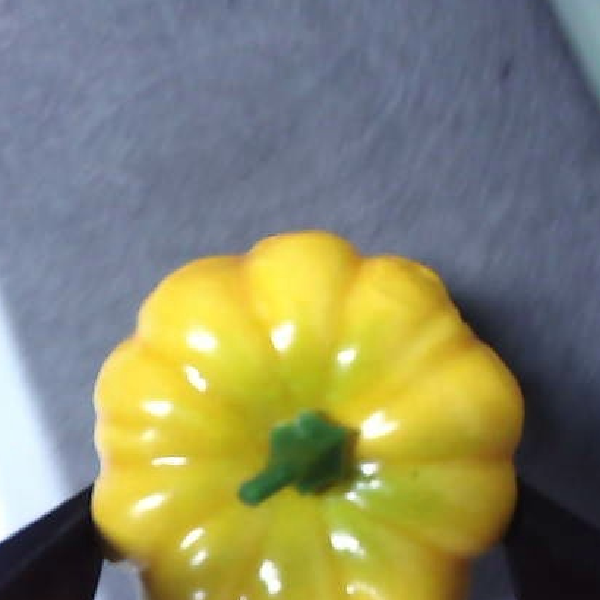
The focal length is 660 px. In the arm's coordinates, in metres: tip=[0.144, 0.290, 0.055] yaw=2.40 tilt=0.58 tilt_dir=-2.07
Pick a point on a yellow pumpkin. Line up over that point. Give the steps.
Yellow pumpkin: at (306, 436)
Going straight down, the gripper lands at: (308, 504)
Offset right in the image ≈ 0.004 m
Offset up in the image ≈ 0.010 m
Image right, in the arm's axes = (cos(yaw), sin(yaw)) = (cos(2.40), sin(2.40)) = (-0.737, 0.675)
Image up, in the arm's axes = (-sin(yaw), cos(yaw)) = (-0.675, -0.737)
Move = offset right × image right + offset up × image up = 0.004 × (-0.737, 0.675) + 0.010 × (-0.675, -0.737) = (-0.010, -0.005) m
New position = tip + move = (0.144, 0.290) + (-0.010, -0.005) = (0.134, 0.285) m
Length of the move = √((-0.010)² + (-0.005)²) = 0.011 m
Lined up to begin with (within 0.02 m)? 0.011 < 0.02, so yes
